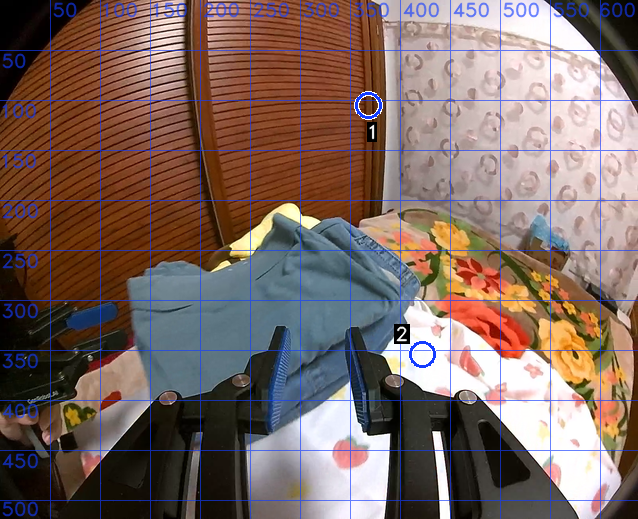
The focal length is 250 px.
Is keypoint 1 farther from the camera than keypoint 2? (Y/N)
Y
